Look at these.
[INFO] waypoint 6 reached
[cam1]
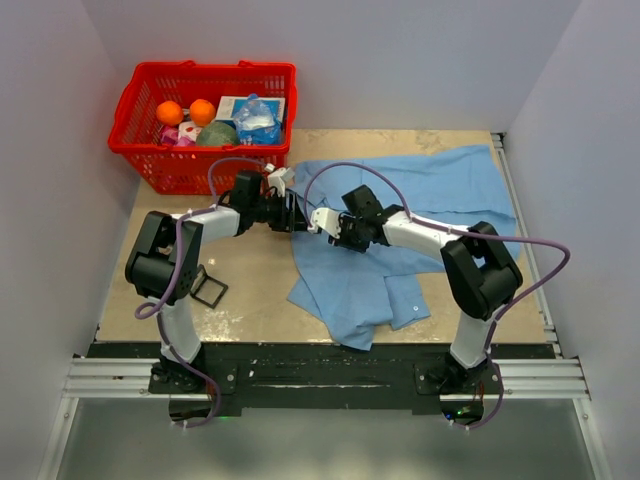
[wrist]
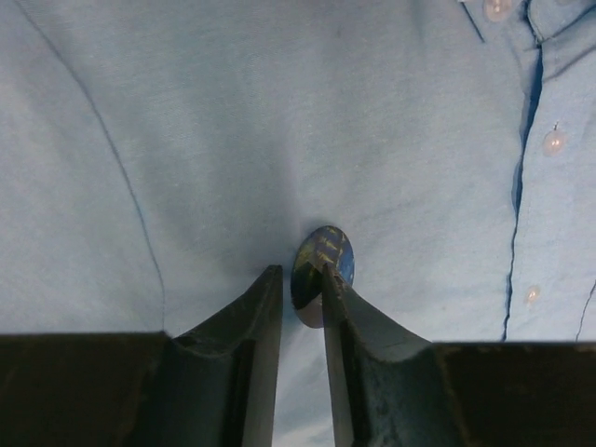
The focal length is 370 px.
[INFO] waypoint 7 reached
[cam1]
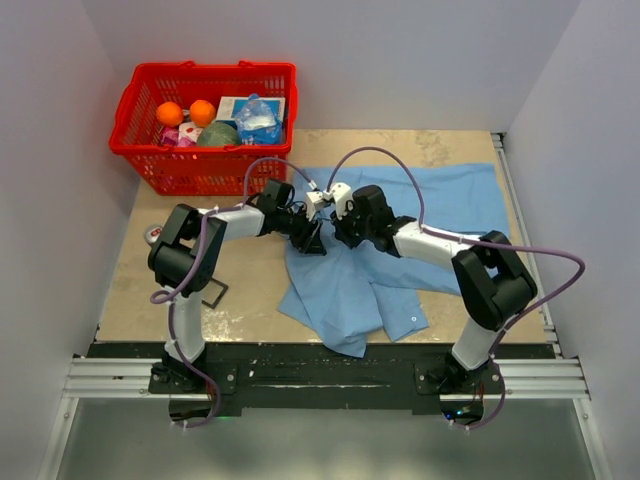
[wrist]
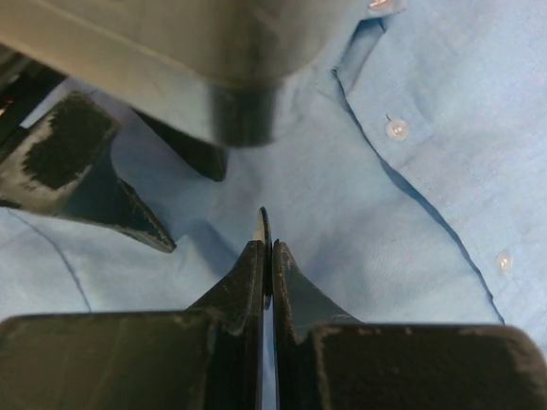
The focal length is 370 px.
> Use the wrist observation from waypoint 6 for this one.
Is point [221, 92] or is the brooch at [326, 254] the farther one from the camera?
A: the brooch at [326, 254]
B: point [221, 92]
A
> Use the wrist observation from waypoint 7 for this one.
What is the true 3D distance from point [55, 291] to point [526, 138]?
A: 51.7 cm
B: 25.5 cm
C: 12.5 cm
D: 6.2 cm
B
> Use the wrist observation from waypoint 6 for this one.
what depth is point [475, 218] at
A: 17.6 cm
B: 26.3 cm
A
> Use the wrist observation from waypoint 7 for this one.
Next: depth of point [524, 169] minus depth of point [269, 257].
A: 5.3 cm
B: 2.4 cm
A
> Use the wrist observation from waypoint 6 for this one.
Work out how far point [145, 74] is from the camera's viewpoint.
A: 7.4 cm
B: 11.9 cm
B
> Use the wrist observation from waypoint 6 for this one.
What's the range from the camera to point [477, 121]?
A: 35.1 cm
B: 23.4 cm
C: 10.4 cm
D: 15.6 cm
D
